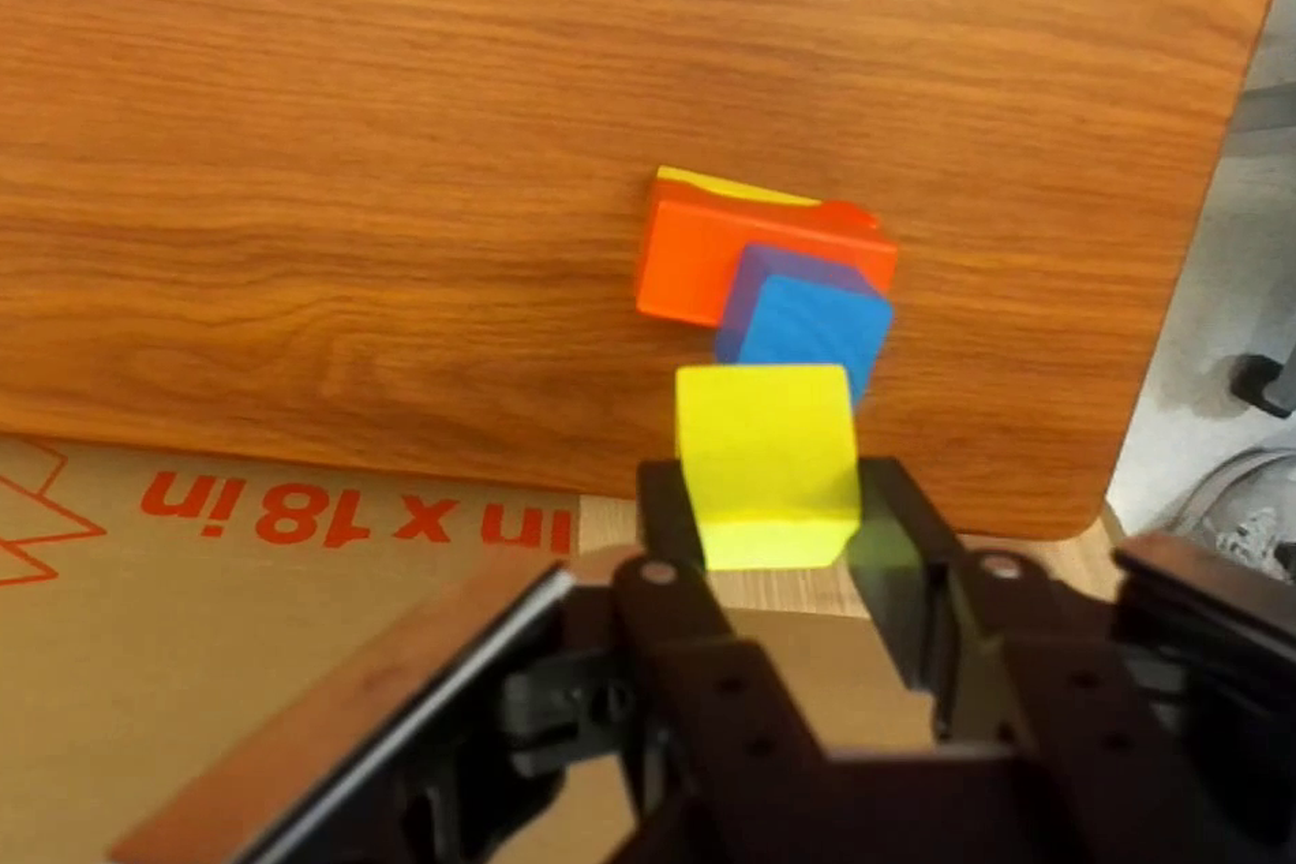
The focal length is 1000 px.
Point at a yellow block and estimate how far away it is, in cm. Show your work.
Pixel: (761, 414)
Endpoints: (766, 366), (770, 568)
Span in pixels = √((770 − 766)² + (568 − 366)²) = 202 px
Real span ≈ 3.6 cm
Depth = focal length × real span / span in pixels = 1000 × 3.6 / 202 = 17.8 cm
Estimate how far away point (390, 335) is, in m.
0.351
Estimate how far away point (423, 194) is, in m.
0.332
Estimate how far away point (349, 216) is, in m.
0.335
